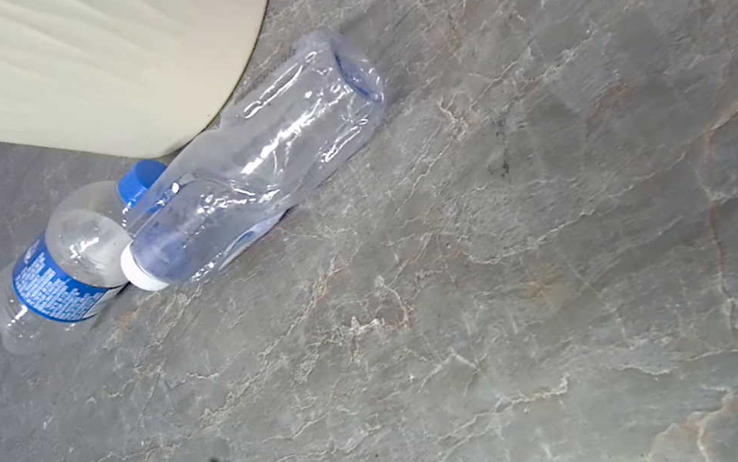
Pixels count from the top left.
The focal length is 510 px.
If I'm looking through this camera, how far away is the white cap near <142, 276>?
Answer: approximately 320 mm
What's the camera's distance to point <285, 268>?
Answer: approximately 304 mm
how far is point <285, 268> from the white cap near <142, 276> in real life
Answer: approximately 83 mm
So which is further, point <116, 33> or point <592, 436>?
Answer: point <116, 33>
